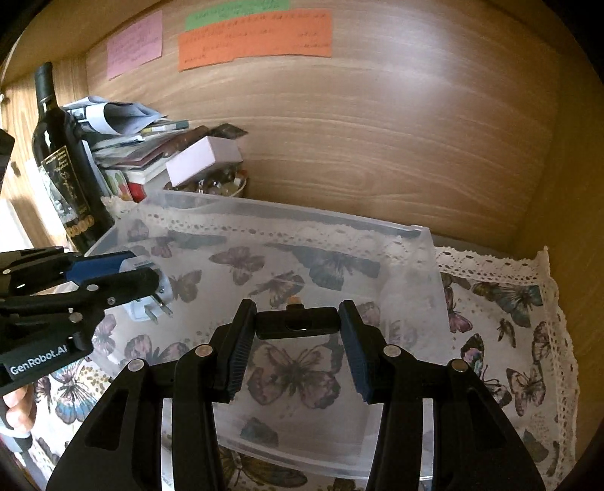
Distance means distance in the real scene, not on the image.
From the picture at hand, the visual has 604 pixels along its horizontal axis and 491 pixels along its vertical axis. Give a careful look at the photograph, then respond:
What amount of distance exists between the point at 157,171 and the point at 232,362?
0.850 feet

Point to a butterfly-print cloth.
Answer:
(521,325)

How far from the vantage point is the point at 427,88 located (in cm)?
17.7

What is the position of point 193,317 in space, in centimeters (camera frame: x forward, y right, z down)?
(17.9, -8.7, 5.7)

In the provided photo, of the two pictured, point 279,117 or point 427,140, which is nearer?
point 427,140

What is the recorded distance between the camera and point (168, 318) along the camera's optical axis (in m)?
0.176

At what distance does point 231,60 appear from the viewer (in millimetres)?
205

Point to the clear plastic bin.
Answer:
(415, 264)

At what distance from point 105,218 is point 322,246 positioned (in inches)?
11.43

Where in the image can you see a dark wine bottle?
(60, 159)

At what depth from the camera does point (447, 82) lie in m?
0.162

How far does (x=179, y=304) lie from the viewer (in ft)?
0.617

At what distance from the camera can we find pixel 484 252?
0.722 feet

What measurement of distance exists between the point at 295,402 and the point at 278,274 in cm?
11.8

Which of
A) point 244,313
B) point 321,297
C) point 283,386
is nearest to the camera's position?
point 244,313

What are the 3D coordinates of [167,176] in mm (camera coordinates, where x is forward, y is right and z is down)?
(257, -165, -95)

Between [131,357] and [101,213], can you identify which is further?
[101,213]

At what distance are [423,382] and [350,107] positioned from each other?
0.259 meters

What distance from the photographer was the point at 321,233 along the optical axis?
0.255 metres

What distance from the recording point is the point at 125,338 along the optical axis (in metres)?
0.156

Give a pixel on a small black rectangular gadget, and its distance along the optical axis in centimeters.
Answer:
(296, 322), 10.3 centimeters
